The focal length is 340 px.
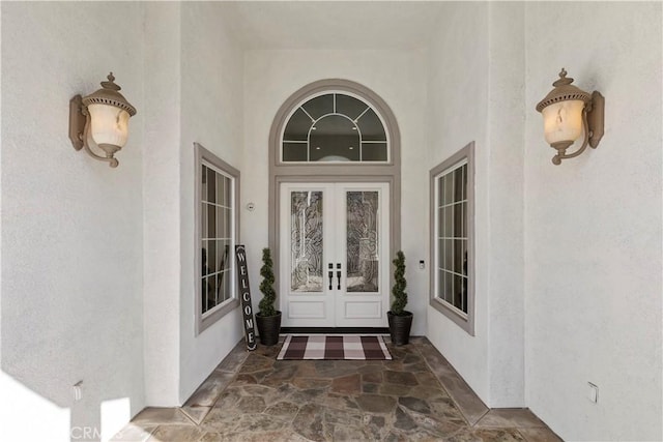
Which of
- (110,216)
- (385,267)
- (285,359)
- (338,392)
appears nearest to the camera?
(110,216)

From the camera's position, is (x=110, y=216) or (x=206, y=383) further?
(x=206, y=383)

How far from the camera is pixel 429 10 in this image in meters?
3.98

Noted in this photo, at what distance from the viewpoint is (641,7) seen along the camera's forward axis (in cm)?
184

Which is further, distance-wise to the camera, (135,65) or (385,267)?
(385,267)

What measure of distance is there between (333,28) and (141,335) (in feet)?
13.2

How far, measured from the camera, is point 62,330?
2027 millimetres

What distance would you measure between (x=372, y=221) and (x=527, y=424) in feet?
9.89

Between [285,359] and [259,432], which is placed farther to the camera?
[285,359]

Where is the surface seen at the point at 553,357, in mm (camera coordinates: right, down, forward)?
(1661, 1022, 2568)

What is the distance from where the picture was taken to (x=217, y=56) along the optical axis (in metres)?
3.82

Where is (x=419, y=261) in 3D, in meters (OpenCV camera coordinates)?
(1.24, 0.57, 4.88)

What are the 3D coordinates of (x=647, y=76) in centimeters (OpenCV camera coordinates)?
(167, -76, 181)

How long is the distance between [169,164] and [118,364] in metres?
1.59

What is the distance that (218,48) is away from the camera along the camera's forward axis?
3.84 m

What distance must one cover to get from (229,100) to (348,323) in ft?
11.3

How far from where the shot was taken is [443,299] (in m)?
4.22

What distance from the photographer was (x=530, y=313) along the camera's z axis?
285 cm

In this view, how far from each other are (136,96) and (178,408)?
8.43ft

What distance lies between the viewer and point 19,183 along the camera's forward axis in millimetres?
1744

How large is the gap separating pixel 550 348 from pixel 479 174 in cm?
151

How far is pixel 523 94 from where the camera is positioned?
116 inches

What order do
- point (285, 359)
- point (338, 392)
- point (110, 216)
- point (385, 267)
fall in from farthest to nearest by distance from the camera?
point (385, 267) > point (285, 359) > point (338, 392) > point (110, 216)
